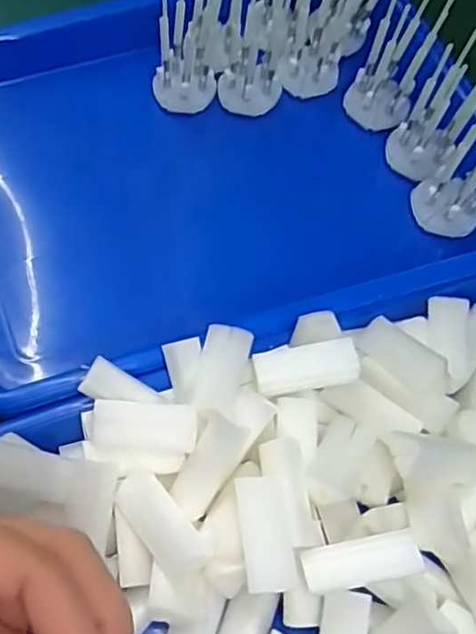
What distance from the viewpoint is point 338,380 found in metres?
0.31

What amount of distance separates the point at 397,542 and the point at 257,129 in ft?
0.89

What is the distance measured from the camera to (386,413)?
1.011ft

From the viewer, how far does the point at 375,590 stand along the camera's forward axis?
0.28m

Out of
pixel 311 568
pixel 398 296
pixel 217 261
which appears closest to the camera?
pixel 311 568

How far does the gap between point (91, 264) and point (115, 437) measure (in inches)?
5.91

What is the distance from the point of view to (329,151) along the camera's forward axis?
0.43 meters

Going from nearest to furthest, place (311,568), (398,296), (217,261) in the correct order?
(311,568), (398,296), (217,261)

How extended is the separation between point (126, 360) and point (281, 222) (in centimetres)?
15.5

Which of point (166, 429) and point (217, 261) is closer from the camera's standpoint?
point (166, 429)

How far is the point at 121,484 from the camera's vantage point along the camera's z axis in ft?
0.89

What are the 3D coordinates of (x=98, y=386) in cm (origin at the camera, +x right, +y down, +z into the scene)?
(-6.2, 3.2, 28.2)

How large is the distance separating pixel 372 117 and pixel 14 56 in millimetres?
225

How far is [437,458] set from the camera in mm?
282

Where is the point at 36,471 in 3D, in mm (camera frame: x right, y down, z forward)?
(-86, 66, 263)

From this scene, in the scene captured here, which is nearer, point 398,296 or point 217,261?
point 398,296

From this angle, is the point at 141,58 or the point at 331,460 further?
the point at 141,58

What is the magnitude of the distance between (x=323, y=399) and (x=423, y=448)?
0.190ft

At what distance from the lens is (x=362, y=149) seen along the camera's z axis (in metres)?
0.43

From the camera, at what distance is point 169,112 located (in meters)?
0.42

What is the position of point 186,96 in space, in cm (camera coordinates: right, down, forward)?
(-3.4, -13.3, 41.7)

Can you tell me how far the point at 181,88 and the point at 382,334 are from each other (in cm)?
19.9

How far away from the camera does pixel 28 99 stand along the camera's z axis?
1.372 ft
